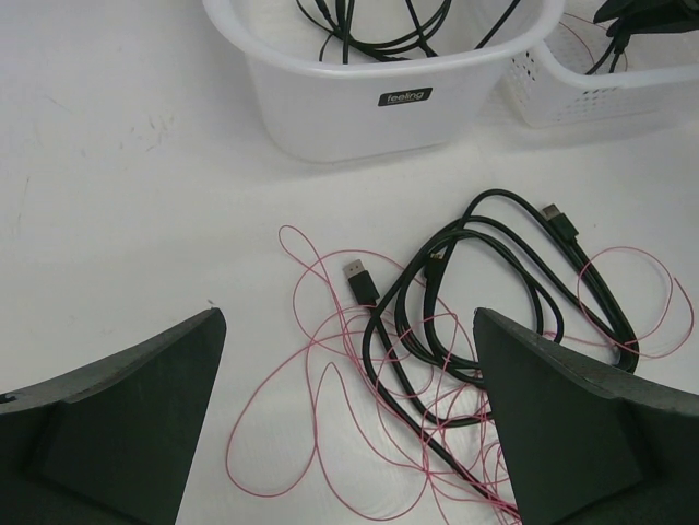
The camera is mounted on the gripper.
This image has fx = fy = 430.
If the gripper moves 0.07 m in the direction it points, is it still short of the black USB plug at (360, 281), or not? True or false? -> true
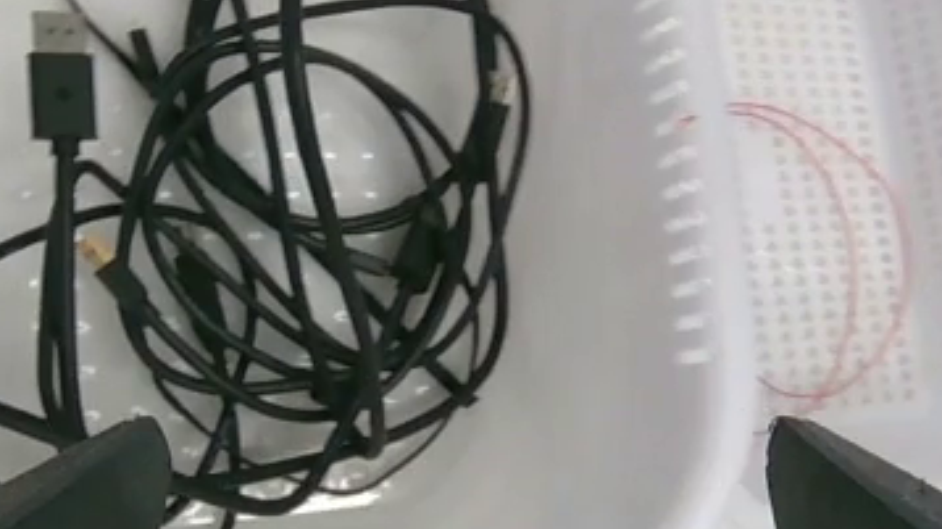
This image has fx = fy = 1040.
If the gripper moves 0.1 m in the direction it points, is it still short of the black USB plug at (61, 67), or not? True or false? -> true
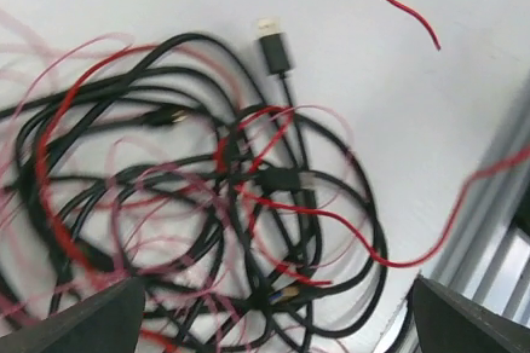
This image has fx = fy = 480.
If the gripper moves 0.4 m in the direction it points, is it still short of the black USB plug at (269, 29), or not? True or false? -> false
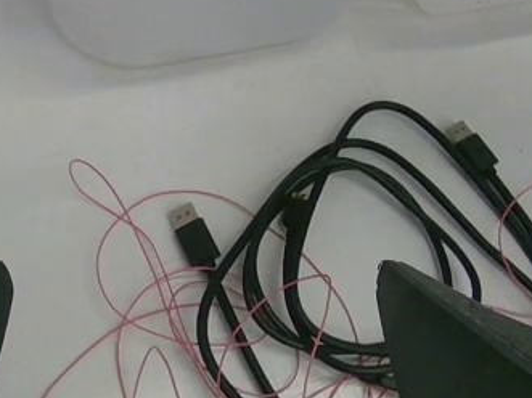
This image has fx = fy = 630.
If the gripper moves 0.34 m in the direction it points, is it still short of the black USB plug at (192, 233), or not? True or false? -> false
